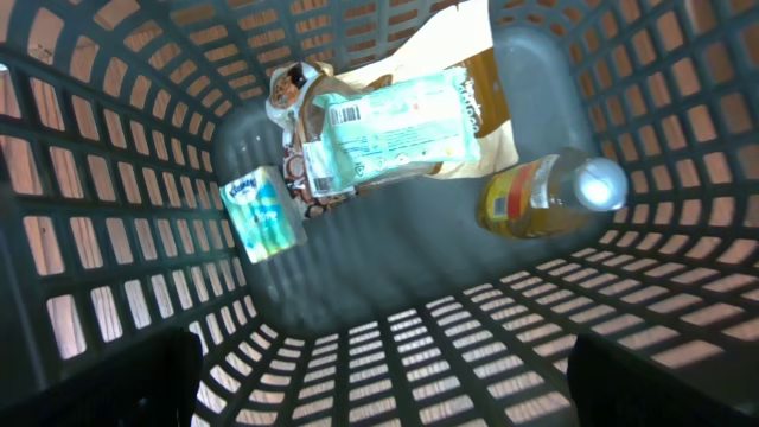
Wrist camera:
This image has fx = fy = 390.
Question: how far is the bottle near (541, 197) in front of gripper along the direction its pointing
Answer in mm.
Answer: about 157mm

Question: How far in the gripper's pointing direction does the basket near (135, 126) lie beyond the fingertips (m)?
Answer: about 0.179m

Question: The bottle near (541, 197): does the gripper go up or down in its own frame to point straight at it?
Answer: down

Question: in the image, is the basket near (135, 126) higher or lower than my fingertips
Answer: higher

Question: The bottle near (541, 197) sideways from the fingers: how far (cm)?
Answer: 10.4cm to the right

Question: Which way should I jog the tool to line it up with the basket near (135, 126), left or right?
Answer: left

